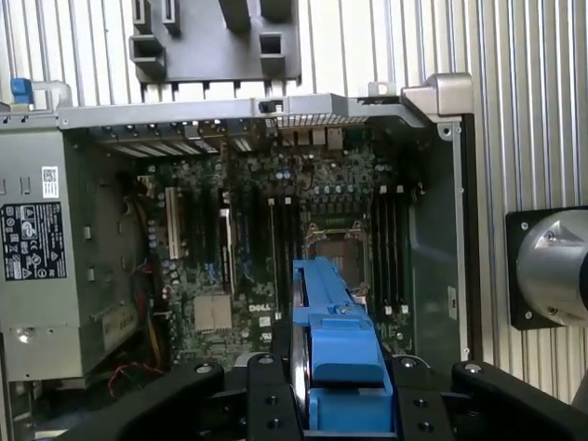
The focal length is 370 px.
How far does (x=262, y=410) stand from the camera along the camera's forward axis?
0.278 feet

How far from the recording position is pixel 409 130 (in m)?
0.366

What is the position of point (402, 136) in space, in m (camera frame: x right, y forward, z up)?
(0.117, 0.401, 0.091)

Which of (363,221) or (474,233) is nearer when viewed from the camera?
(474,233)

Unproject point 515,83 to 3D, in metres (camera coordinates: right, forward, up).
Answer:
(0.289, 0.479, 0.179)

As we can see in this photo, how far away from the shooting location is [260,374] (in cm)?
10.0

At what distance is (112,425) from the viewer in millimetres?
80

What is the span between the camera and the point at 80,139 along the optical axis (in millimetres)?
322

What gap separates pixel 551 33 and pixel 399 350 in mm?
456

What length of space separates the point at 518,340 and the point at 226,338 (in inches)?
15.59

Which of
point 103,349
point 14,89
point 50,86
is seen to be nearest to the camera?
point 14,89

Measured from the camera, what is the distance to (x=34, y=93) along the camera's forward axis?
1.076 ft

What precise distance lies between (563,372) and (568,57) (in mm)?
424

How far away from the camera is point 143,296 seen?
41.3 cm

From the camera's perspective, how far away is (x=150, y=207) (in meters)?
0.449

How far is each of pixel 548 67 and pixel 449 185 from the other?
0.293 m

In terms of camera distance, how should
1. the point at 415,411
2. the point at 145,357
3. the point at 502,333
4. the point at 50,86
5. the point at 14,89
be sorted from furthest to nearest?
the point at 502,333, the point at 145,357, the point at 50,86, the point at 14,89, the point at 415,411

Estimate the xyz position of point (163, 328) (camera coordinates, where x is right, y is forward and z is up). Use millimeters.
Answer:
(-164, 457, -136)

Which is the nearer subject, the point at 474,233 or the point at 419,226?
the point at 474,233

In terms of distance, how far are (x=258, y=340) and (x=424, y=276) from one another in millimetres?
218

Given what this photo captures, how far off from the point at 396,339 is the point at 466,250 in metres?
0.189

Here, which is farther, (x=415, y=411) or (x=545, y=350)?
(x=545, y=350)

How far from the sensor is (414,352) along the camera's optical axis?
47.4 centimetres
